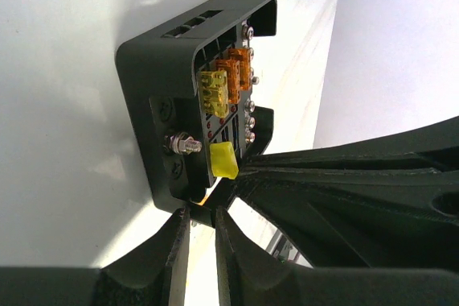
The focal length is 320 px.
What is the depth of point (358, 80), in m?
0.574
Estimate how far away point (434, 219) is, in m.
0.088
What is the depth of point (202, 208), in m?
0.142
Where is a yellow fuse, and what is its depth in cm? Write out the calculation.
Position in the image: (223, 163)
Opposite edges: (211, 162), (235, 160)
Apparent span = sqrt((235 - 211)^2 + (162 - 160)^2) = 24 px
Actual span: about 1.1 cm
Distance from the camera = focal length * actual span / apparent span = 320 * 1.1 / 24 = 14.7 cm
